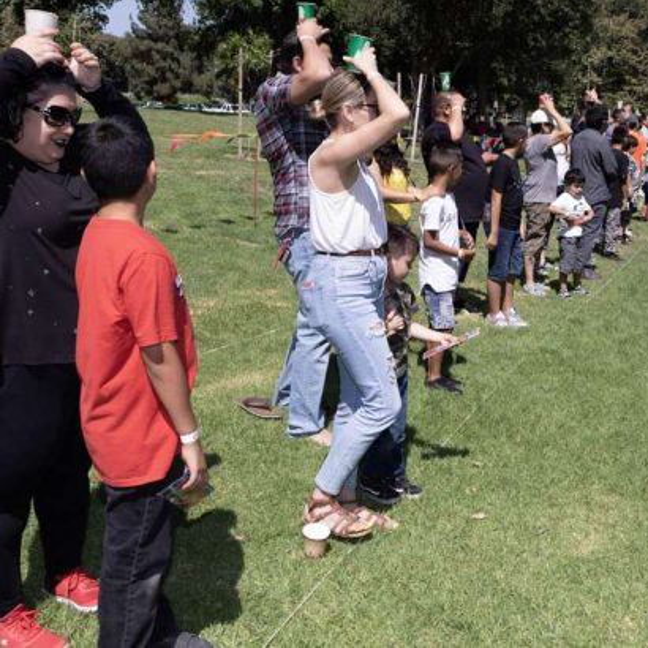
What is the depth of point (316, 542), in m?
3.395
